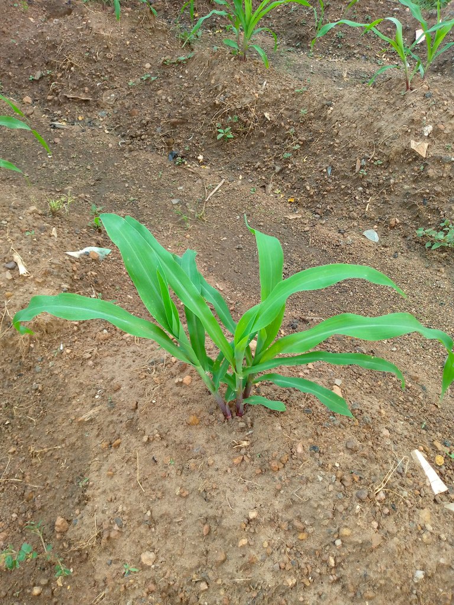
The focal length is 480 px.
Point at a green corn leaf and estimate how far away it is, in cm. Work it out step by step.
Pixel: (95, 311)
Endpoints: (28, 303), (192, 361)
Size in pixels = sqrt((192 - 28)**2 + (361 - 303)**2) = 174 px
Physical size ~ 20.6 cm
Depth = focal length * physical size / size in pixels = 480 * 20.6 / 174 = 56.8 cm
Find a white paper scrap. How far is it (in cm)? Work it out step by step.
Pixel: (430, 473)
Endpoints: (413, 449), (442, 492)
Size in pixels = sqrt((442 - 413)**2 + (492 - 449)**2) = 52 px
Physical size ~ 6.9 cm
Depth = focal length * physical size / size in pixels = 480 * 6.9 / 52 = 63.7 cm
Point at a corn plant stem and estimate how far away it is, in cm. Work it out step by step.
Pixel: (214, 392)
Endpoints: (197, 366), (230, 418)
Size in pixels = sqrt((230 - 197)**2 + (418 - 366)**2) = 62 px
Physical size ~ 8.3 cm
Depth = focal length * physical size / size in pixels = 480 * 8.3 / 62 = 64.3 cm
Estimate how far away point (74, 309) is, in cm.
56.4
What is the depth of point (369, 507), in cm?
61.4
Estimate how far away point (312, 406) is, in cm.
70.7
